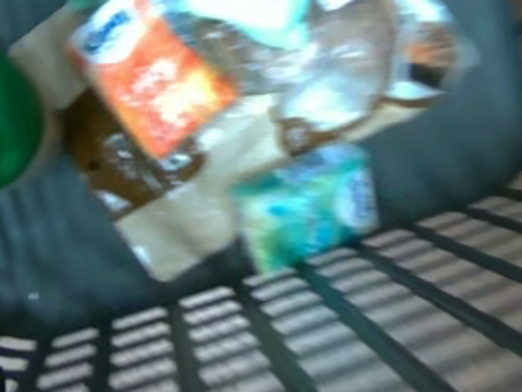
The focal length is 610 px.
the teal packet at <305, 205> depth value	324 mm
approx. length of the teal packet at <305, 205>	77 mm
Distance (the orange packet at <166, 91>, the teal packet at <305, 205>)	95 mm
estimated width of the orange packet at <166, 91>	47 mm
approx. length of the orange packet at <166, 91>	73 mm
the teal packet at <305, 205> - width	53 mm
